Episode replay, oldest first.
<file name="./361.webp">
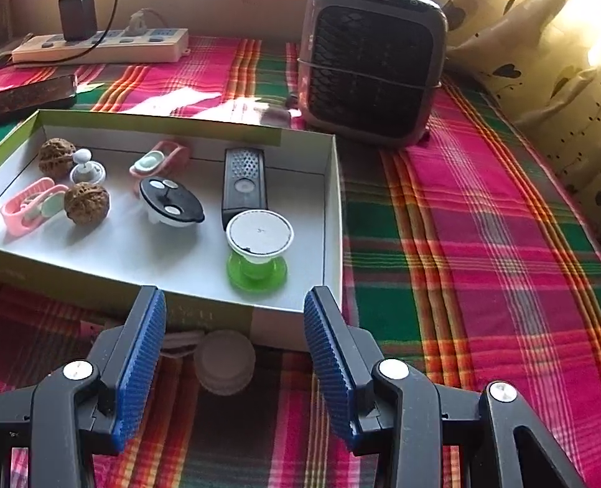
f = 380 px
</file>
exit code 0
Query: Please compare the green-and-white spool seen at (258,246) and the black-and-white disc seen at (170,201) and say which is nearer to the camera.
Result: the green-and-white spool
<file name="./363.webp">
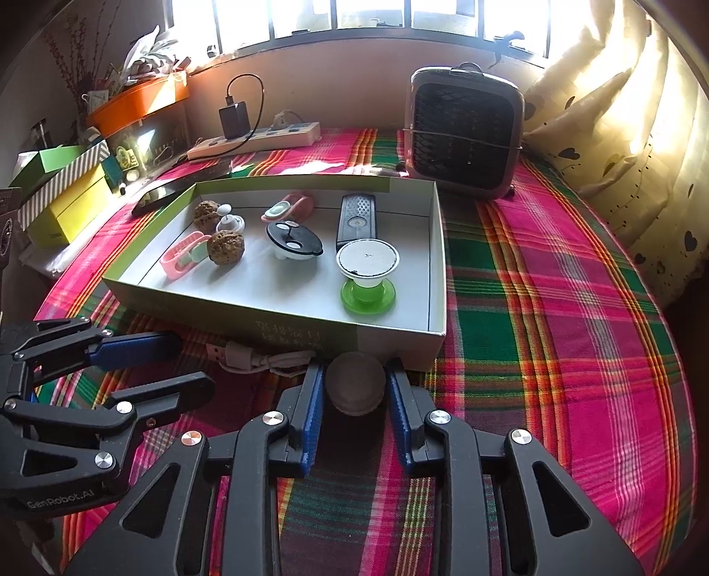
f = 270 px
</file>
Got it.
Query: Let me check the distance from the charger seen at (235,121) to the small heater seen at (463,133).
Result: approx. 385 mm
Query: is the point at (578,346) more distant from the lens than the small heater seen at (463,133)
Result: no
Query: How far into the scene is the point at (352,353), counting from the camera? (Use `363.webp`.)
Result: approx. 124 mm
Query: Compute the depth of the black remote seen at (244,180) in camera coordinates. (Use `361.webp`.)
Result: approx. 231 mm
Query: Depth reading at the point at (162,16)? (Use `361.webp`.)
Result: approx. 494 mm
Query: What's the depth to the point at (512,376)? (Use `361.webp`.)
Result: approx. 187 mm
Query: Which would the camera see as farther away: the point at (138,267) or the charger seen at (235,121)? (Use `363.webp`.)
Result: the charger seen at (235,121)
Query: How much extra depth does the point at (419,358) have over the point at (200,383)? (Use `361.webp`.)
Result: approx. 26 mm
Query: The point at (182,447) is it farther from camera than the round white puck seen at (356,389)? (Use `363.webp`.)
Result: no
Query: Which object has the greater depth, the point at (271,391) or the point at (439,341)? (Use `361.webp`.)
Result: the point at (439,341)
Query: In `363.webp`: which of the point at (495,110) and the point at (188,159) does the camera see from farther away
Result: the point at (188,159)
